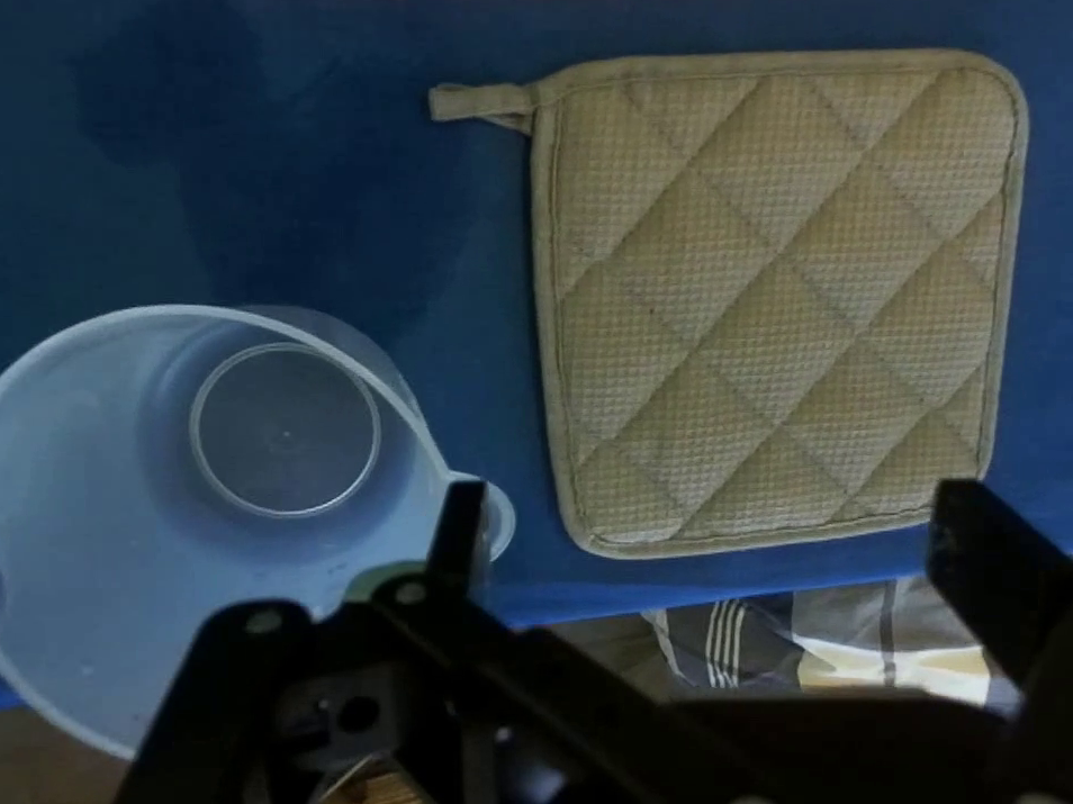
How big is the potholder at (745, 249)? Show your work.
Actual size: about 21.3 cm
Edge pixels: (723, 57), (779, 543)
Apparent size = sqrt((779 - 723)^2 + (543 - 57)^2) = 489 px
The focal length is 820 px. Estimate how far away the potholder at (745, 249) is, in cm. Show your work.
Distance from the camera = focal length * actual size / apparent size = 820 * 21.3 / 489 = 35.7 cm
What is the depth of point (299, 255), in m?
0.323
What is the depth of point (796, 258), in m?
0.350
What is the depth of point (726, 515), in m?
0.374
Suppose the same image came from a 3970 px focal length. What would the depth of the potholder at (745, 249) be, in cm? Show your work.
Distance from the camera = focal length * actual size / apparent size = 3970 * 21.3 / 489 = 172.9 cm
